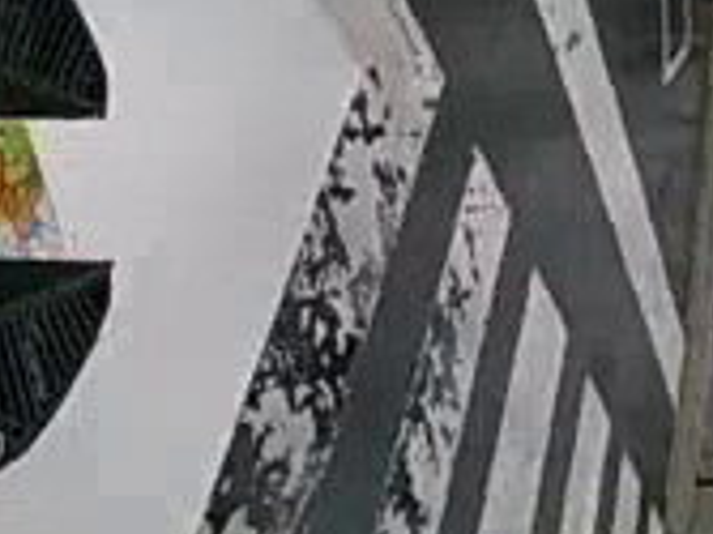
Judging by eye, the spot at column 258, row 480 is 1.96 m from the camera.
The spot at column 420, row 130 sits 2.59 m from the camera.
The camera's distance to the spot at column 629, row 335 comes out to 5.01 m.
